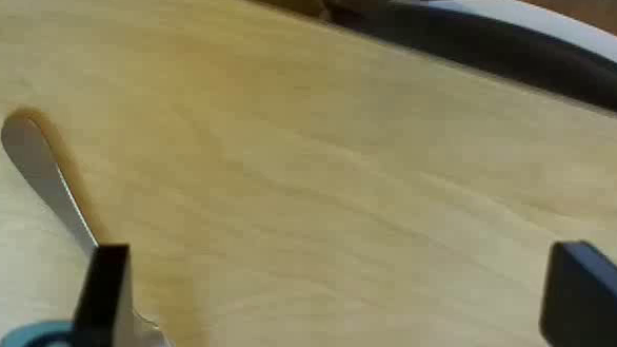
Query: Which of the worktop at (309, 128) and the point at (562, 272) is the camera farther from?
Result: the worktop at (309, 128)
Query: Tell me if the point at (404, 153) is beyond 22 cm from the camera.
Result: yep
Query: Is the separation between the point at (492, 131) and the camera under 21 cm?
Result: nope
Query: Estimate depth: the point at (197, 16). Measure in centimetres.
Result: 42.1 cm
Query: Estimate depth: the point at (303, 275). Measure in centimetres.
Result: 46.5 cm
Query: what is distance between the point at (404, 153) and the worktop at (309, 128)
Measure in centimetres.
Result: 5.6 cm
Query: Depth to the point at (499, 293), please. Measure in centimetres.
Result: 47.6 cm
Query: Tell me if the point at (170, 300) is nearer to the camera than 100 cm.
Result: yep
